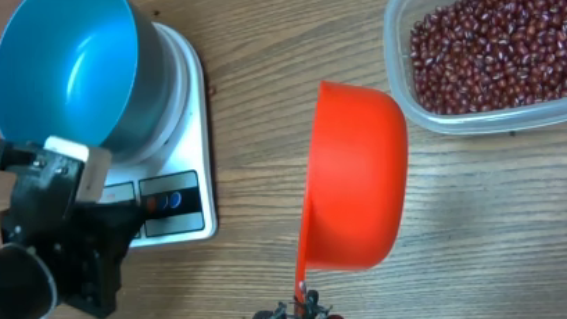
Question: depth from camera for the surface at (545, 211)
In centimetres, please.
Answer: It's about 30.9 cm away.

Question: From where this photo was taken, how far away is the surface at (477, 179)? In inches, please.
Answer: It's about 13.0 in away.

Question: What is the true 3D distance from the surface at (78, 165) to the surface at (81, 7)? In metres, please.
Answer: Close to 0.187 m.

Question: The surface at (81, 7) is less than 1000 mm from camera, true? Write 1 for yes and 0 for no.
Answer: 1

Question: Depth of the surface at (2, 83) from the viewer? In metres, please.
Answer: Maybe 0.423 m.

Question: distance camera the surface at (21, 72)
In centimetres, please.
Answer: I'd say 43.7 cm.

